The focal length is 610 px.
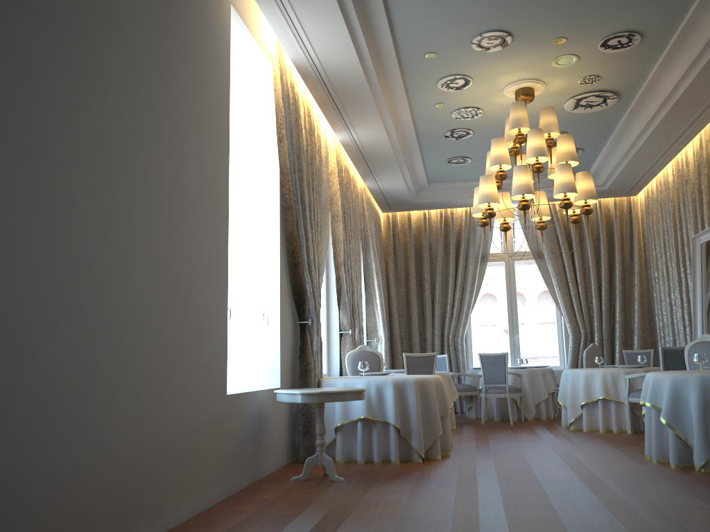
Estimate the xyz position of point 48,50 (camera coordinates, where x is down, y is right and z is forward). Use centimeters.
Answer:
(-101, -143, 288)

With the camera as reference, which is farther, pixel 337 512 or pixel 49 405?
pixel 337 512

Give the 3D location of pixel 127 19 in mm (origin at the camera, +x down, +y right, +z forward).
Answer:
(-1441, -1328, 3585)

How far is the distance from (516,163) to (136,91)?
5250 millimetres

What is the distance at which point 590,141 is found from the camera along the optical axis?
377 inches

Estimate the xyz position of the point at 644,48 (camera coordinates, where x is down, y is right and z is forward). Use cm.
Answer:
(-238, 317, 673)

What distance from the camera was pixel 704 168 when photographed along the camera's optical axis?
8703 mm

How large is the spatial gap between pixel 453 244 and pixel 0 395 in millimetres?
10513

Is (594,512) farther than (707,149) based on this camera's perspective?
No

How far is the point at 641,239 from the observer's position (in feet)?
39.2

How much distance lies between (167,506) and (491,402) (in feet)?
24.7

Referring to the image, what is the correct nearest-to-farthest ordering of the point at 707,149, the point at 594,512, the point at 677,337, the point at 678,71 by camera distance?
the point at 594,512
the point at 678,71
the point at 707,149
the point at 677,337

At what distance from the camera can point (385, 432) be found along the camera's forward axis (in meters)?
6.21

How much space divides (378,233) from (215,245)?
7.41 metres

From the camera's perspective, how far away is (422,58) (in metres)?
6.84

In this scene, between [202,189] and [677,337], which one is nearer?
[202,189]

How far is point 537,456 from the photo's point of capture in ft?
20.8

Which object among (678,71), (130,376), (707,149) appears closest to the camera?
(130,376)

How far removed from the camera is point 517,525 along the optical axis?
3.69m

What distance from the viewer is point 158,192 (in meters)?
3.85

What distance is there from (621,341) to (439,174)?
15.1 feet

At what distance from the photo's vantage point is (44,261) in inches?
109

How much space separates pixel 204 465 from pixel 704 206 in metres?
7.72
